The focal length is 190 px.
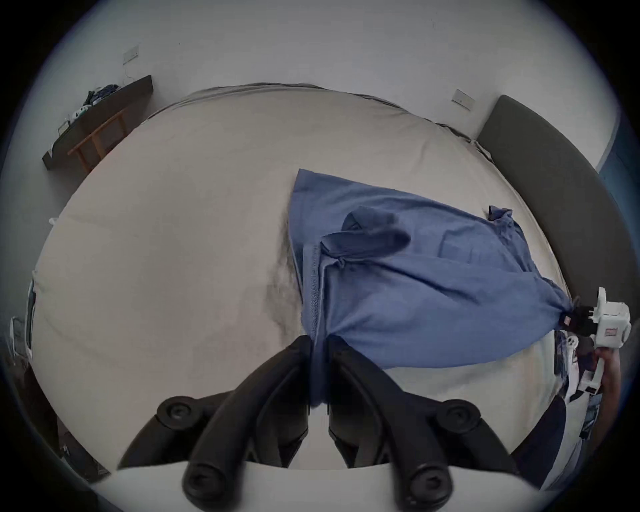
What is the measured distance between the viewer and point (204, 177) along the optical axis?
28.1cm

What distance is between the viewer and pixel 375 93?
806 millimetres

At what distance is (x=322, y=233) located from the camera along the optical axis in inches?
9.26

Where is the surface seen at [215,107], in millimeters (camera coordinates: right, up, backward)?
(-394, 565, -494)

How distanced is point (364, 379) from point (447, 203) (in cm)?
42.5

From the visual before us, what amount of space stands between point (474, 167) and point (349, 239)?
801mm

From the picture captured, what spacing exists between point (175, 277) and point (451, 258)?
38.6 centimetres

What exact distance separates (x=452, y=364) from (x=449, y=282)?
4.24 inches

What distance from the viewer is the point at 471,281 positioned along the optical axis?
0.731 ft

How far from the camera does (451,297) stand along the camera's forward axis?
0.692ft

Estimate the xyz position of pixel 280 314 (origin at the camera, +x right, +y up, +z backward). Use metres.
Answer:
(-0.042, -0.060, -0.191)

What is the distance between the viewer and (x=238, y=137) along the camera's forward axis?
0.365 m

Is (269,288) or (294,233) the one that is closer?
(269,288)

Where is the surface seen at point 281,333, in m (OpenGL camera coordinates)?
(-0.039, -0.078, -0.181)

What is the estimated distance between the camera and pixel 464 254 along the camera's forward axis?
25.5 cm

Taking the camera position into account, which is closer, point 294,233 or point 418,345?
point 418,345

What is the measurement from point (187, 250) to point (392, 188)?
36.0cm

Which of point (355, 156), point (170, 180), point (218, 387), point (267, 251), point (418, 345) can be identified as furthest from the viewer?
point (355, 156)

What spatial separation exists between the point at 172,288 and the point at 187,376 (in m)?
0.104

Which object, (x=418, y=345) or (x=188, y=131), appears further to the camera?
(x=188, y=131)

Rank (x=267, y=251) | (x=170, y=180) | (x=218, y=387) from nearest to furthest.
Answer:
1. (x=218, y=387)
2. (x=267, y=251)
3. (x=170, y=180)

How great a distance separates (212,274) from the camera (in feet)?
0.656

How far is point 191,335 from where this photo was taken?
6.37 inches
